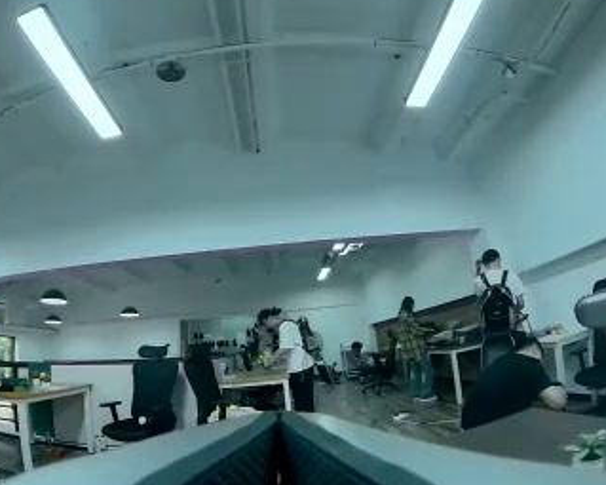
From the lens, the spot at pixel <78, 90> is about 61 inches away.
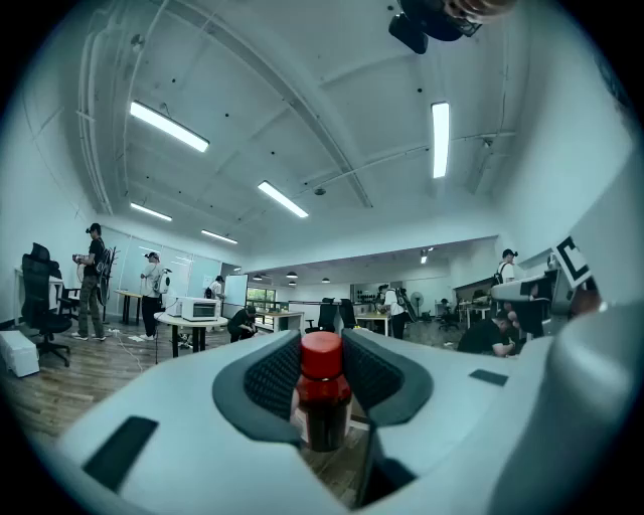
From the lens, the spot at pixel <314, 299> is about 252 inches away.
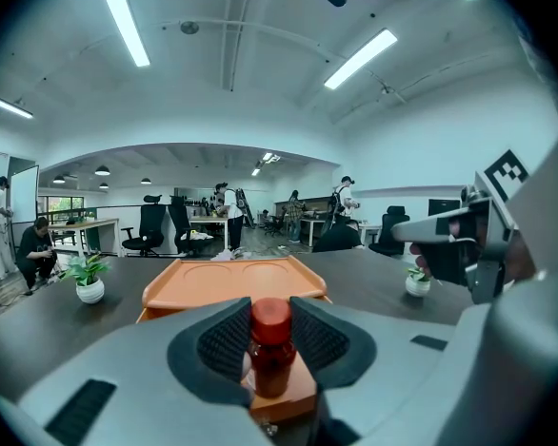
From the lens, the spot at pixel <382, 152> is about 95 inches away.
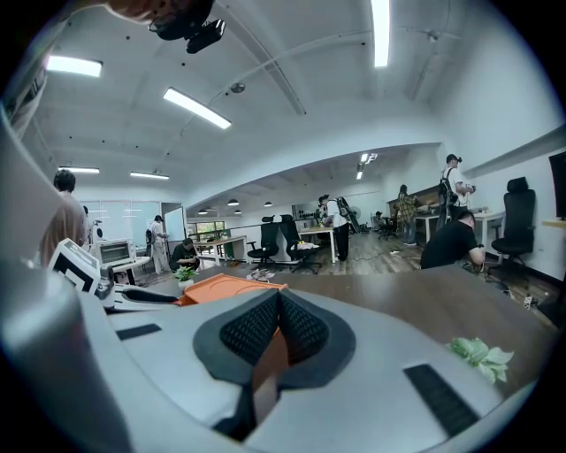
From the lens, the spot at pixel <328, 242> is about 176 inches away.
